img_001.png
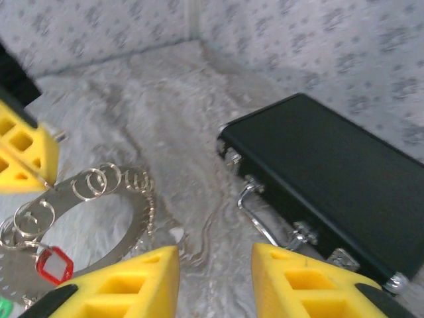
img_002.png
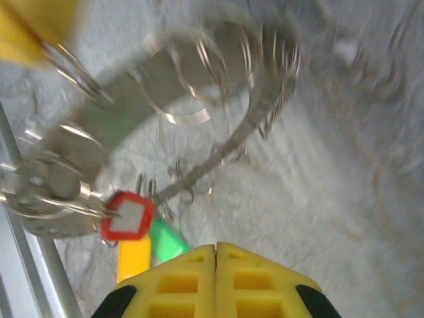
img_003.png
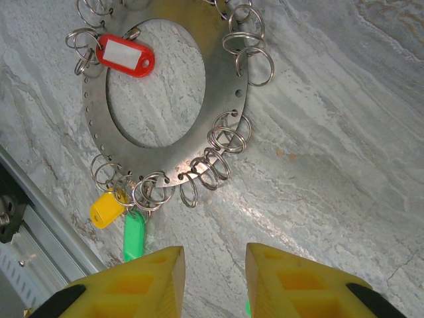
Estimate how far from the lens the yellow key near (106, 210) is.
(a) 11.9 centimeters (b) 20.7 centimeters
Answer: b
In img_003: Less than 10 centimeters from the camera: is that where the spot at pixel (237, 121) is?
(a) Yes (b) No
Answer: b
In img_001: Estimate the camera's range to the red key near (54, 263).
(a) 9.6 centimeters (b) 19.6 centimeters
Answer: b
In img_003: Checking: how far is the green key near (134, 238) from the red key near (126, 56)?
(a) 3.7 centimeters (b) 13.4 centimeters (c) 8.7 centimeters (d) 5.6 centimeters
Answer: b
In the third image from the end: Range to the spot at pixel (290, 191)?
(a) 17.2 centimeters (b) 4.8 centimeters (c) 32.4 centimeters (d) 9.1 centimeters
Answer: c
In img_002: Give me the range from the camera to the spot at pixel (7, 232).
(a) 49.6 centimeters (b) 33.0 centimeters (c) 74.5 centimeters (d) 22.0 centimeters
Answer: d
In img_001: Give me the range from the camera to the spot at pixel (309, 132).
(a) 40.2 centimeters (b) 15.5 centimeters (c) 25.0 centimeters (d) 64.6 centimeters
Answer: a
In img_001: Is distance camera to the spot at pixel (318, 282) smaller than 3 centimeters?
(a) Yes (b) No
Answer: b
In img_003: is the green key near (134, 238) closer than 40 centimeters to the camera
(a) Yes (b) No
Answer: a
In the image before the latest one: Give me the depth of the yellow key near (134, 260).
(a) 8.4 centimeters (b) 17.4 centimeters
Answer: b
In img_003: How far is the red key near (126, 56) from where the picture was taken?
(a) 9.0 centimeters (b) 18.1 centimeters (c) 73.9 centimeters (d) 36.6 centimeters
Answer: b
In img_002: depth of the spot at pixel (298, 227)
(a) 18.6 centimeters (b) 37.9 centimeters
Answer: a
